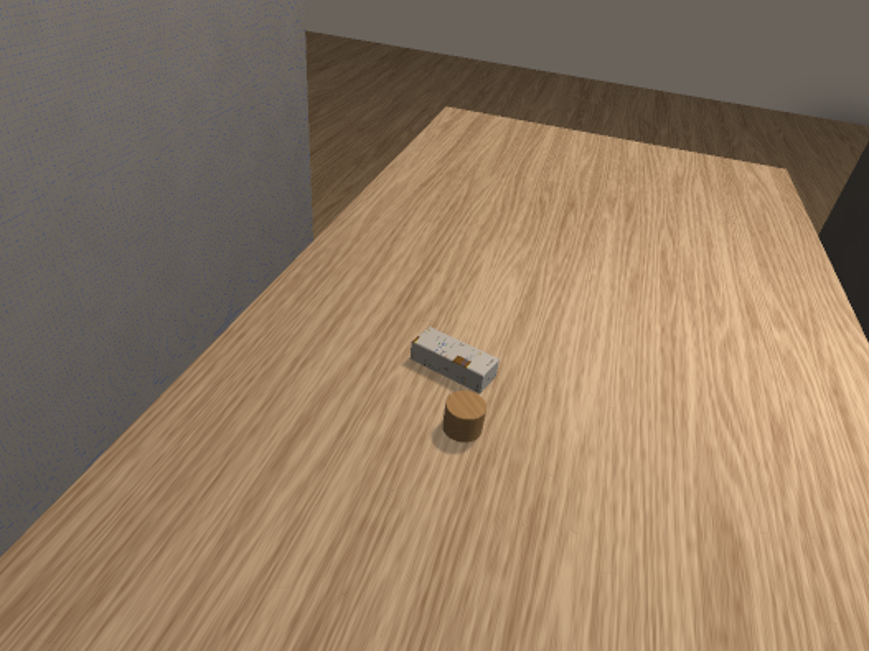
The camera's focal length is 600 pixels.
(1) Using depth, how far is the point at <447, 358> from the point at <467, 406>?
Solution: roughly 0.065 m
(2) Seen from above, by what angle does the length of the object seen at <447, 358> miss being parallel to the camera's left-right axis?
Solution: roughly 33°
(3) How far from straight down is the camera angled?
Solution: roughly 54°
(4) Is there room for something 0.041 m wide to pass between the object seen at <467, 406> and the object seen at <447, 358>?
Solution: no
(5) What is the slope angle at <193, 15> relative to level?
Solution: roughly 90°
